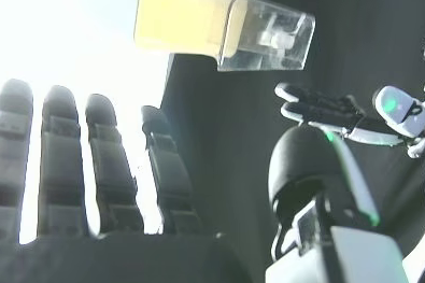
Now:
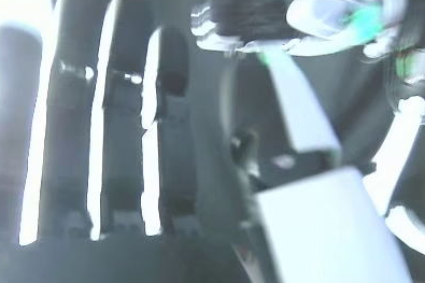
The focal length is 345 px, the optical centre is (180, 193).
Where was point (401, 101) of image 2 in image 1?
out of view
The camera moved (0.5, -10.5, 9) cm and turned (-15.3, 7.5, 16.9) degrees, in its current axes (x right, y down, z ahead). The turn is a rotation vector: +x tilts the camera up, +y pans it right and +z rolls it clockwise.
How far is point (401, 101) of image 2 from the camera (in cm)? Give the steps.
Match in image 1: out of view, so can't triangulate
Depth: about 42.4 cm
